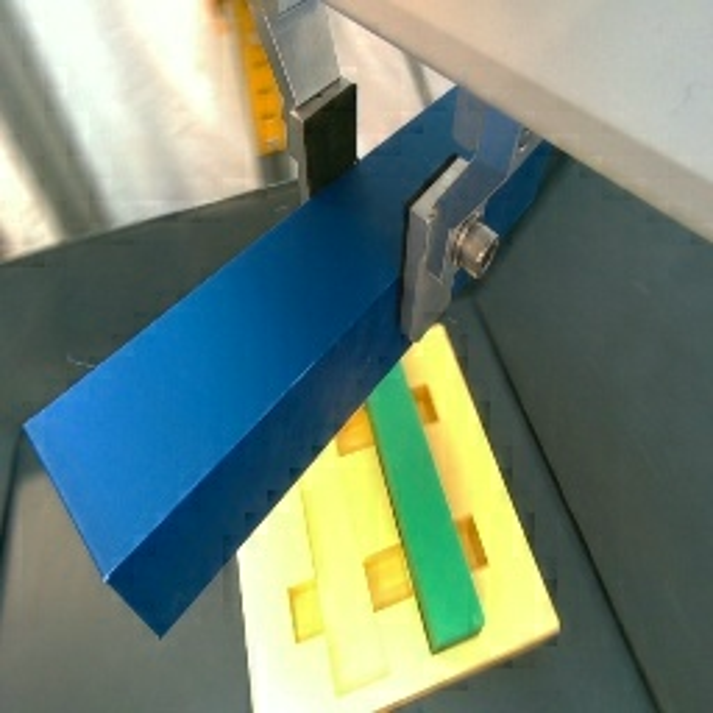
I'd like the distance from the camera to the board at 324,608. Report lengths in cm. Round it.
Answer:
I'd estimate 34 cm.
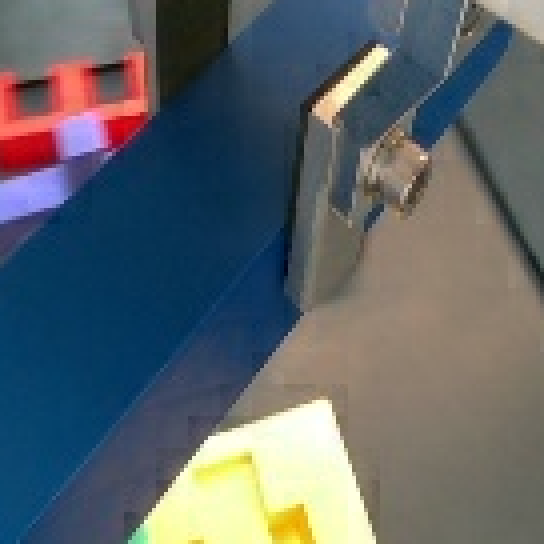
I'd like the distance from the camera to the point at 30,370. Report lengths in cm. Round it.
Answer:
I'd estimate 12 cm.
